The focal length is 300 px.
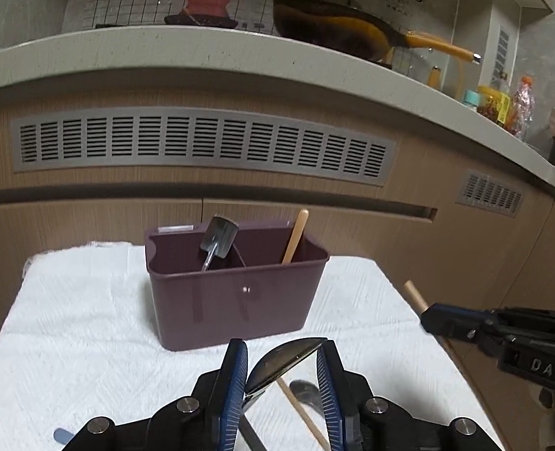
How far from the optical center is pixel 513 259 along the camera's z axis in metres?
0.69

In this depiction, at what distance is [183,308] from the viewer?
268 mm

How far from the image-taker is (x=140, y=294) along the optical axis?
13.97 inches

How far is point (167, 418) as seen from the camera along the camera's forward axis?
61 mm

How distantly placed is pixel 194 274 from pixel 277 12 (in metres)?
0.62

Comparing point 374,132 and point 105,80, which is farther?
point 374,132

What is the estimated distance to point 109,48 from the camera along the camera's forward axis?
27.3 centimetres

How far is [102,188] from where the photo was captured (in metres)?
0.38

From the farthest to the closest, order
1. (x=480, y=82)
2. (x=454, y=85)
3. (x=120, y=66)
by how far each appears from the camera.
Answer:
1. (x=454, y=85)
2. (x=480, y=82)
3. (x=120, y=66)

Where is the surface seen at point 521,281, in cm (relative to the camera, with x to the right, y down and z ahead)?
(72.8, 13.7, 66.5)

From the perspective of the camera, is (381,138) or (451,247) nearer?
(381,138)

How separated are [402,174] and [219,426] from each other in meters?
0.50

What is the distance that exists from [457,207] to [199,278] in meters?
0.55

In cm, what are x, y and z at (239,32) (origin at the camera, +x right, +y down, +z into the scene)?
(-4.5, -23.6, 30.8)

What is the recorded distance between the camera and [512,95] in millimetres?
746

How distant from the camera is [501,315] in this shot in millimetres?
166

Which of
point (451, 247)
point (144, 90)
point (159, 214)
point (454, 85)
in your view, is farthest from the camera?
point (454, 85)

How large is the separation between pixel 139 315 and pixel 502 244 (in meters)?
0.86

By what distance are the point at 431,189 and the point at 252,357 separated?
0.44 metres

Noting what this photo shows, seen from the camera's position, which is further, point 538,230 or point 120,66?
point 538,230

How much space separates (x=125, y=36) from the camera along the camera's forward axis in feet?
0.89

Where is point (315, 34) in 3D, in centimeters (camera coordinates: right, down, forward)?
(7.8, -40.9, 54.4)

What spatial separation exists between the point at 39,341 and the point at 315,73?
469mm
